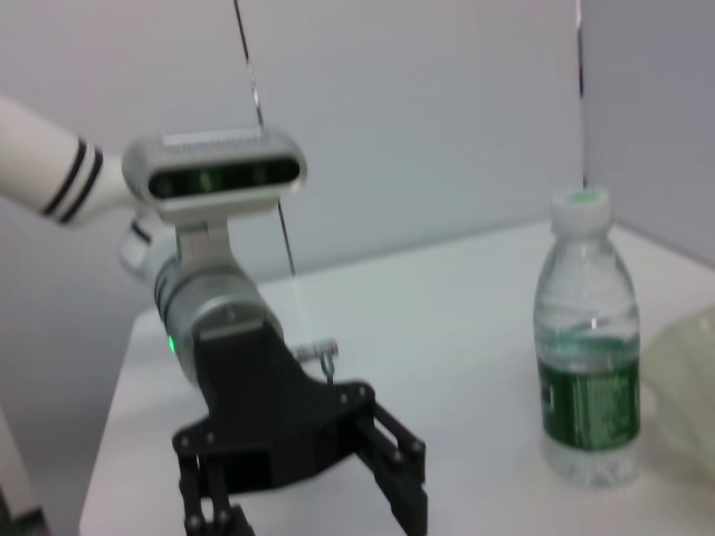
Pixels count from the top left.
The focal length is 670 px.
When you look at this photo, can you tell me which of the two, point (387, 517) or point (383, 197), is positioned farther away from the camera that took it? Point (383, 197).
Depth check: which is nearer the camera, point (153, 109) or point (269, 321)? Point (269, 321).
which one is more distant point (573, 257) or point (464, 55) Point (464, 55).
